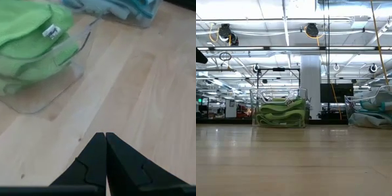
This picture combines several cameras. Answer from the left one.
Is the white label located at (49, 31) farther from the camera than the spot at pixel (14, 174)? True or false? True.
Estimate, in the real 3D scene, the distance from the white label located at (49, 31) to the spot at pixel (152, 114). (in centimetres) 19.6 centimetres.
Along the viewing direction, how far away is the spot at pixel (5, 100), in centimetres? 29.7 centimetres.
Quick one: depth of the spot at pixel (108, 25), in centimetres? 49.3 centimetres.
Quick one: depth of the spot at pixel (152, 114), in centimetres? 32.9 centimetres.
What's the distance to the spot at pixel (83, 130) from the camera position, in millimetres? 287 millimetres.
